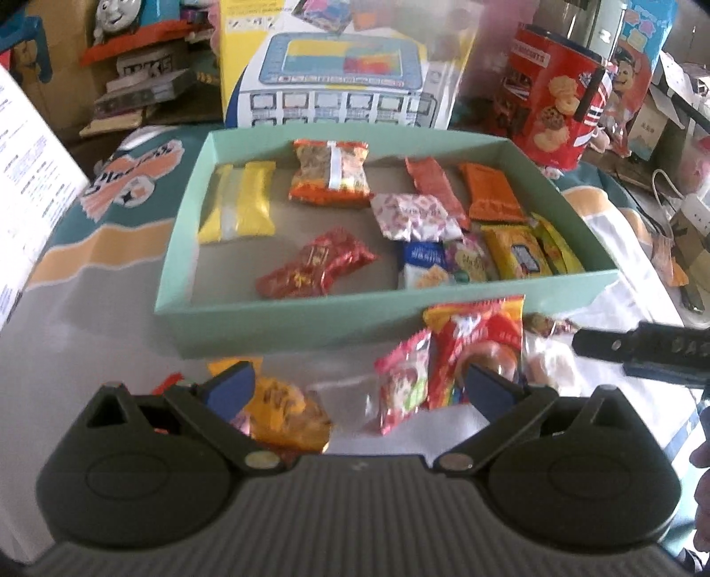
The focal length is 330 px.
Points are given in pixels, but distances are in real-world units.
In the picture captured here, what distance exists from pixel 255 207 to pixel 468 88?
1.879ft

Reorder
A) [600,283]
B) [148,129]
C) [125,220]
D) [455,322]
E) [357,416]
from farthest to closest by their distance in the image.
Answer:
1. [148,129]
2. [125,220]
3. [600,283]
4. [455,322]
5. [357,416]

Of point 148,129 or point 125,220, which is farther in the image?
point 148,129

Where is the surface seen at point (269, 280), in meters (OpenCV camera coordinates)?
(-0.068, -0.004, 0.246)

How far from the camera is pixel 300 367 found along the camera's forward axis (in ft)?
0.701

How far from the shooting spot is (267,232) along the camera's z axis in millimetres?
280

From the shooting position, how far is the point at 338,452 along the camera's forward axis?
0.181 meters

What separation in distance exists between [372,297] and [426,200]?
149mm

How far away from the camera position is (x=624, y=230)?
1.252 feet

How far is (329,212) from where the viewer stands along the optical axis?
1.023 ft

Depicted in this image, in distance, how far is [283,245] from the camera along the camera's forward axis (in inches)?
10.98

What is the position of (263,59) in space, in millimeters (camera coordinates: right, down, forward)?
(-108, -259, 304)

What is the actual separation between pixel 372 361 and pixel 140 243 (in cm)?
24.1

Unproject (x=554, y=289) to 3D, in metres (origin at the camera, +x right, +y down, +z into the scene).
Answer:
(0.155, 0.004, 0.230)

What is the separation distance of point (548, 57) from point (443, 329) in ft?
1.428

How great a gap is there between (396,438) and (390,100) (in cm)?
38.2

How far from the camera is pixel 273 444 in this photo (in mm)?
173

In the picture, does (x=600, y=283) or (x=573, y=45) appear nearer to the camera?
(x=600, y=283)

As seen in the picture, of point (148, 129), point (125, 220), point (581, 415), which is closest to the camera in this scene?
point (581, 415)

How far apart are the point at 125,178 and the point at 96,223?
91mm

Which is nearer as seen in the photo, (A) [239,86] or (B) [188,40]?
(A) [239,86]

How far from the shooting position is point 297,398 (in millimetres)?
166

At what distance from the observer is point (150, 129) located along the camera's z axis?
1.346 feet
